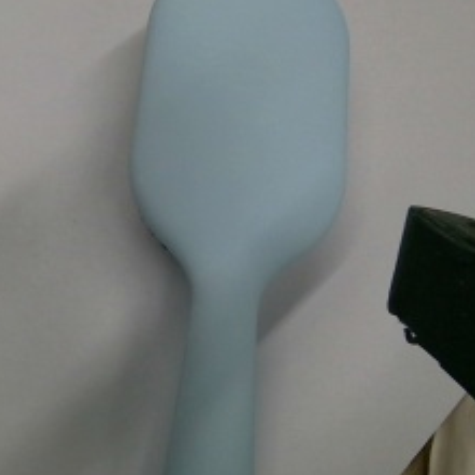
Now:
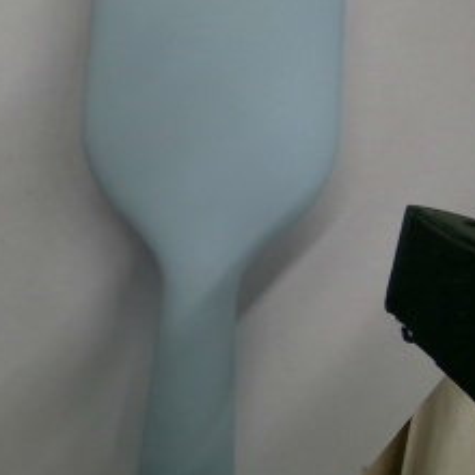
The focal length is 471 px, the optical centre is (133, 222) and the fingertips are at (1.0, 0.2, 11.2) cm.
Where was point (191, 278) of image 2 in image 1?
[218, 285]
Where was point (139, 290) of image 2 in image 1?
[171, 314]
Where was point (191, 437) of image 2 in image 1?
[216, 436]
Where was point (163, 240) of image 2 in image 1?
[195, 255]
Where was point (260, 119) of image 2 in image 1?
[278, 155]
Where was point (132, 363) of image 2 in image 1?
[160, 377]
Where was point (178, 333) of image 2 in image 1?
[204, 335]
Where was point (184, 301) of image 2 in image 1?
[211, 305]
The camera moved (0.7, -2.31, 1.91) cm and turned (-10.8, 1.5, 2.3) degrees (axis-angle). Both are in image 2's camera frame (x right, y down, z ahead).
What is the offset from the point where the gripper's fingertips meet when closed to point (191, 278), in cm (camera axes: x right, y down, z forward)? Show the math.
In image 1: (218, 285)
Lens distortion: small
With the camera's turn undone = (218, 285) rotated by (10.8, -1.5, -2.3) degrees = (205, 193)
Disparity in y = 193 - 278 = -85 px
Pixels from centre = 193 - 222 = -29 px
Depth = (focal length * move down - pixels from centre * move ahead) / disparity = (471 * (-2.31) - (-29) * 1.91) / (-85) = (-1088.01 - (-55.39)) / (-85) = -1032.62 / (-85) = 12.1 cm
Right of the camera = (x - centre x) * depth / focal length = (191 - 133) * 12.1 / 471 = 1.5 cm
Down from the camera = (y - centre y) * depth / focal length = (278 - 222) * 12.1 / 471 = 1.4 cm
From the fingertips = (right, down, depth) - fingertips = (1.5, 1.4, 12.1) - (1.0, 0.2, 11.2) = (0.5, 1.2, 0.9) cm
Between the fingers? maybe
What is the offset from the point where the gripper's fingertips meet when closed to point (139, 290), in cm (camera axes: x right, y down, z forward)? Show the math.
In image 1: (171, 314)
Lens distortion: small
With the camera's turn undone = (171, 314) rotated by (10.8, -1.5, -2.3) degrees = (160, 223)
Disparity in y = 223 - 290 = -67 px
Pixels from centre = 223 - 222 = 1 px
Depth = (focal length * move down - pixels from centre * move ahead) / disparity = (471 * (-2.31) - 1 * 1.91) / (-67) = (-1088.01 - 1.91) / (-67) = -1089.92 / (-67) = 16.3 cm
Right of the camera = (x - centre x) * depth / focal length = (139 - 133) * 16.3 / 471 = 0.2 cm
Down from the camera = (y - centre y) * depth / focal length = (290 - 222) * 16.3 / 471 = 2.4 cm
From the fingertips = (right, down, depth) - fingertips = (0.2, 2.4, 16.3) - (1.0, 0.2, 11.2) = (-0.8, 2.2, 5.1) cm
Between the fingers? no
